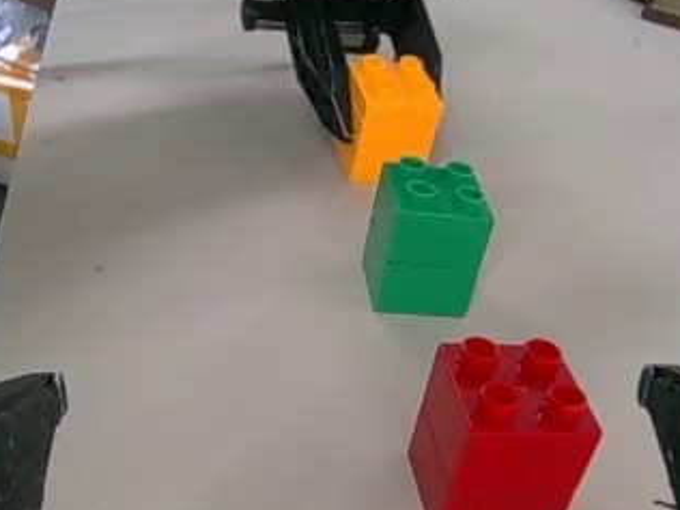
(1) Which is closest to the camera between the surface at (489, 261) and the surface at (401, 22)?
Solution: The surface at (489, 261).
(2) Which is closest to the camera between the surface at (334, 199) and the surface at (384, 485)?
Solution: The surface at (384, 485).
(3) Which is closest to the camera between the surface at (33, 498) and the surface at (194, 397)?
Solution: The surface at (33, 498).
